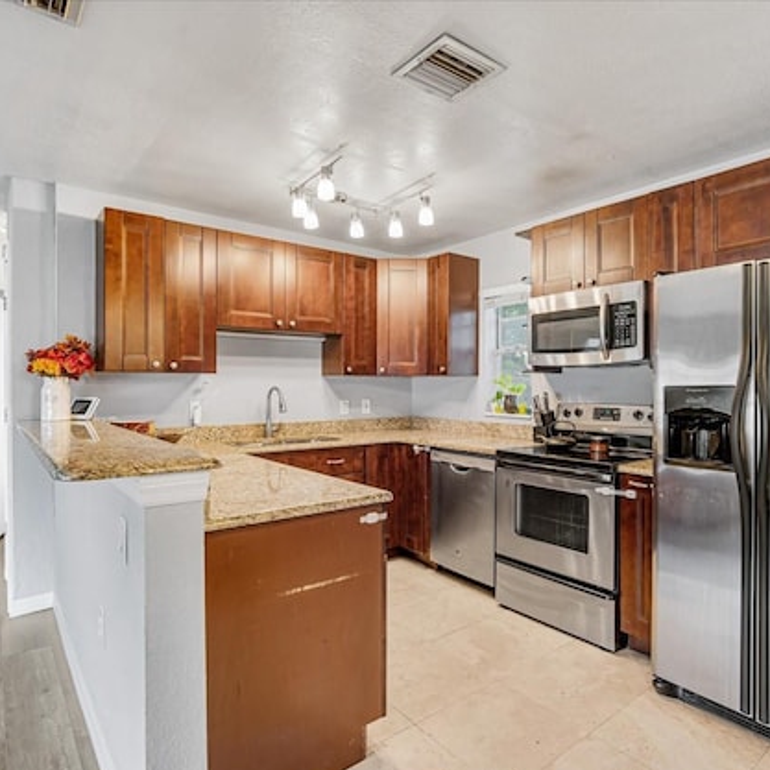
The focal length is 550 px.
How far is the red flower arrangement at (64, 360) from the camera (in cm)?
301.6
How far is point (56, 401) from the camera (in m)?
2.963
